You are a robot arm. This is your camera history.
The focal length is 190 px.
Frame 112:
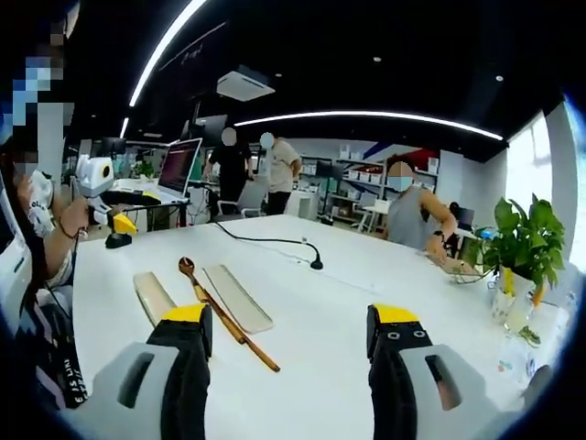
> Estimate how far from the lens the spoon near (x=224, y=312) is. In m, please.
0.29
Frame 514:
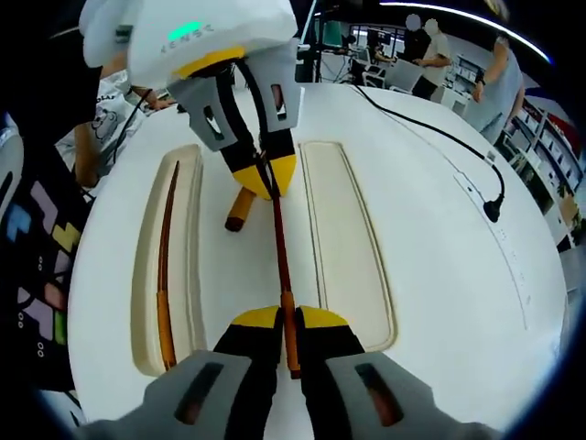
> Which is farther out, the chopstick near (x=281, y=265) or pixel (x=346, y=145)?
pixel (x=346, y=145)
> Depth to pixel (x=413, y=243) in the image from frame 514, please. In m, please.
0.15
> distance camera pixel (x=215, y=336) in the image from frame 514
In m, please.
0.11
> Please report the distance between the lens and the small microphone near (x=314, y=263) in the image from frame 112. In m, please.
0.53
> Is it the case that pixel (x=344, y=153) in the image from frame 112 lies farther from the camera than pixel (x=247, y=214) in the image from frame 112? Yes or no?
Yes.
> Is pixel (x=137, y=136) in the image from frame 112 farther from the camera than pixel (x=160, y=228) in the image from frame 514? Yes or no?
Yes.
